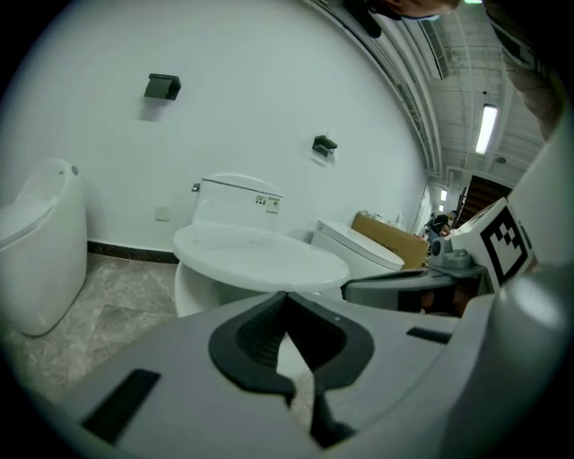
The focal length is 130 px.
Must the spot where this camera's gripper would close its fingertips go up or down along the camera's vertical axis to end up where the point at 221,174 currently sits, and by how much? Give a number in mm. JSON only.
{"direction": "up", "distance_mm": 266}

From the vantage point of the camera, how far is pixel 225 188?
1.684ft

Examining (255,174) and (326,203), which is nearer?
(255,174)

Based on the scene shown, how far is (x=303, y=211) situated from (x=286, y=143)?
21.35 inches

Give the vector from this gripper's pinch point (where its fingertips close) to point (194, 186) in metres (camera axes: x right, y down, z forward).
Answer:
(-0.377, -0.212, 0.360)

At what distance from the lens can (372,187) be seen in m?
1.511

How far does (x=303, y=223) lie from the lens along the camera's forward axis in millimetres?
1178

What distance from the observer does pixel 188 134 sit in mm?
575

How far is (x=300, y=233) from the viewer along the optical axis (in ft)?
3.954

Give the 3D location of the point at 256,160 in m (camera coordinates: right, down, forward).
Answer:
(-0.190, -0.430, 0.813)

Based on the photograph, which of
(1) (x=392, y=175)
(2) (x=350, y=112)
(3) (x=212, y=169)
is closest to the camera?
(3) (x=212, y=169)

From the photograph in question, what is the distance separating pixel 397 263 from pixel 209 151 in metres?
1.251

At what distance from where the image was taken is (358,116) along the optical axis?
3.414ft

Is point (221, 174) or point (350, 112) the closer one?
point (221, 174)

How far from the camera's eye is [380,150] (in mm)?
1360

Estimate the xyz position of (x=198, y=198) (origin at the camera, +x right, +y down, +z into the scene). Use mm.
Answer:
(-343, -109, 470)

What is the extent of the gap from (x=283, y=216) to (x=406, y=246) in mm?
1145

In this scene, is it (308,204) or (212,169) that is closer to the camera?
(212,169)

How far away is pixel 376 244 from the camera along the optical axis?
91.4 cm

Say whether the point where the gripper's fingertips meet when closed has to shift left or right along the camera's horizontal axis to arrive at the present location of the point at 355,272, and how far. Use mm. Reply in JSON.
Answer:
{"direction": "right", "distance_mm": 417}

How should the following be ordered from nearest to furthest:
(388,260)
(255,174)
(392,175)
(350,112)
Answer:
(388,260) → (255,174) → (350,112) → (392,175)

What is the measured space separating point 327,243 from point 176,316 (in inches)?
39.78

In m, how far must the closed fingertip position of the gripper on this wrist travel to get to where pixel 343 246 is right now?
0.819

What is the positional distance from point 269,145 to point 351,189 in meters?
0.950

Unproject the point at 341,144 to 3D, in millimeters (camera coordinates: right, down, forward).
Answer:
(494, -738, 1066)

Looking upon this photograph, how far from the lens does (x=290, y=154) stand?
0.901 metres

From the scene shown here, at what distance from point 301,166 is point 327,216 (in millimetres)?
559
